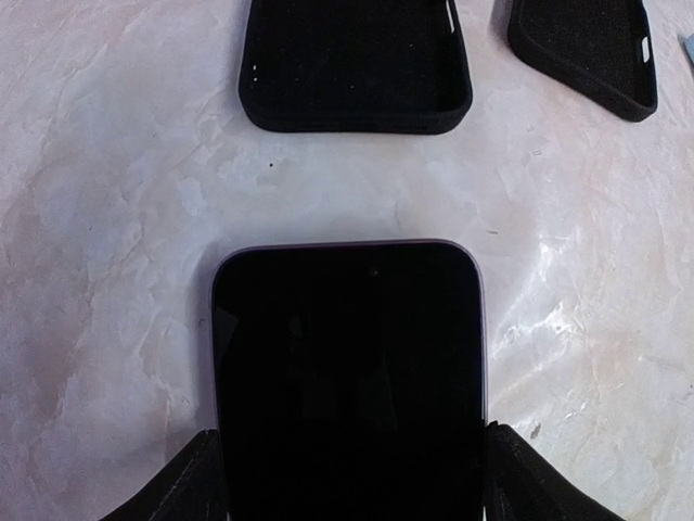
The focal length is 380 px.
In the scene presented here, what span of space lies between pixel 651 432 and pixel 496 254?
10.1 centimetres

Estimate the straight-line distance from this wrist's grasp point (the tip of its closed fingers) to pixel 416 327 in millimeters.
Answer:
38

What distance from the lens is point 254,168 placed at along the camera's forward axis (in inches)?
4.52

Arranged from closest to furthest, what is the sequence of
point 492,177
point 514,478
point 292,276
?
point 514,478, point 292,276, point 492,177

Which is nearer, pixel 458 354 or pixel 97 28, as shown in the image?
pixel 458 354

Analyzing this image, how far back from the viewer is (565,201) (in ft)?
0.394

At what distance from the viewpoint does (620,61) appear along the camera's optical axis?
0.132m

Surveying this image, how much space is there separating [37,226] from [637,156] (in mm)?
239

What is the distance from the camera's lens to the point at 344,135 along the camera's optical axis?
0.119 meters

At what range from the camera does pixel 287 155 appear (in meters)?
0.116

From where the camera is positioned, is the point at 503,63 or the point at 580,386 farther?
the point at 503,63

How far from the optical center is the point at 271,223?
11.2 centimetres

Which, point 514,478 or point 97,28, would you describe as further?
point 97,28

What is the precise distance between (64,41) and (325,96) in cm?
13.1

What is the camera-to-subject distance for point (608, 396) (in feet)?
0.357

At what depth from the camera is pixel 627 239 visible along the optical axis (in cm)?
12.0

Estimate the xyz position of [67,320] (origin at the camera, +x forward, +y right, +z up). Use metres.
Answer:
(0.102, -0.093, -0.020)

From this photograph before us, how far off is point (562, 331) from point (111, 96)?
18.2 centimetres

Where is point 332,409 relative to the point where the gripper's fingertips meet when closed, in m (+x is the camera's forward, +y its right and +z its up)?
(0.001, -0.005, 0.012)

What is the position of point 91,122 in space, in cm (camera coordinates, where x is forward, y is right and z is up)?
(11.5, -9.6, 5.2)

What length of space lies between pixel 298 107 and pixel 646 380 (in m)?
0.161

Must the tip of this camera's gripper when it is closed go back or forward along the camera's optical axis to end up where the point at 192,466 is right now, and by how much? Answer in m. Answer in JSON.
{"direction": "back", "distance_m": 0.019}

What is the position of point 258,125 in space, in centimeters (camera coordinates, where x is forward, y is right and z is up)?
(11.6, -2.9, 4.4)

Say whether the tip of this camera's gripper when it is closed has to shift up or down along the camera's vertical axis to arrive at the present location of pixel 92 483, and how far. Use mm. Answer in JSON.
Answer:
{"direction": "down", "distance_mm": 24}

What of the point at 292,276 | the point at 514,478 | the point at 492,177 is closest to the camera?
the point at 514,478

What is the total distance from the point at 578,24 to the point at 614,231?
10.2 centimetres

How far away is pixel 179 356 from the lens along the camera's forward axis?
0.103 meters
